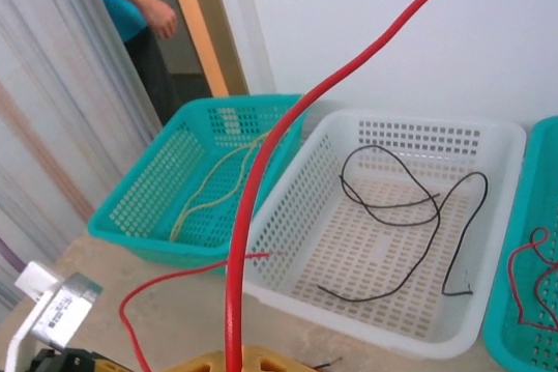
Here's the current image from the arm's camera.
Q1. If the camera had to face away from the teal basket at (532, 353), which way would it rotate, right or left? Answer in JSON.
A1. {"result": "left"}

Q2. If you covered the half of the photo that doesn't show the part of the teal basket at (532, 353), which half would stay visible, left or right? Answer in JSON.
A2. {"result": "right"}

